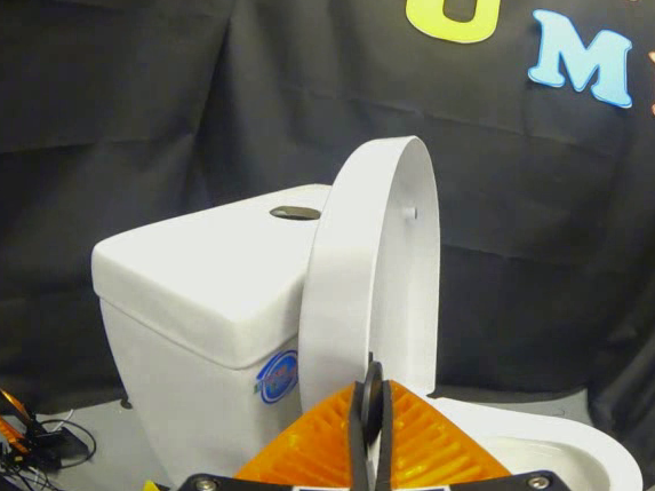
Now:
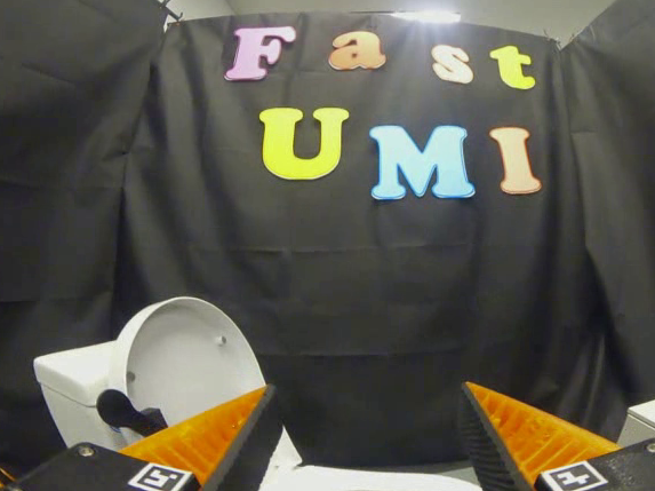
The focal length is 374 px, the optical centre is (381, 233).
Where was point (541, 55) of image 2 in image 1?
out of view
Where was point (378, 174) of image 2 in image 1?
[538, 56]
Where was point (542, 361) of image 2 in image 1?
[634, 302]
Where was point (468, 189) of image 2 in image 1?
[625, 100]
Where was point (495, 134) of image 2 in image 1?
[654, 57]
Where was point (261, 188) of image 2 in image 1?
[400, 39]
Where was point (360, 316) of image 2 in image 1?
[487, 206]
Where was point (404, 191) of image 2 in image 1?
[562, 81]
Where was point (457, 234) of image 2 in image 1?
[606, 142]
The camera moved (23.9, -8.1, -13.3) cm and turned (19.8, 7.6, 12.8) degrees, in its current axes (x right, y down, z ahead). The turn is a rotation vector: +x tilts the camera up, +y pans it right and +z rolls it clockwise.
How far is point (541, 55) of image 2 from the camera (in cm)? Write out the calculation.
Match in image 1: out of view, so can't triangulate
Depth by eye ~ 152.1 cm
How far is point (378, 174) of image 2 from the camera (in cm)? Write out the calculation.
Match in image 1: (538, 56)
Lens distortion: too large to triangulate
Depth by eye ~ 129.3 cm
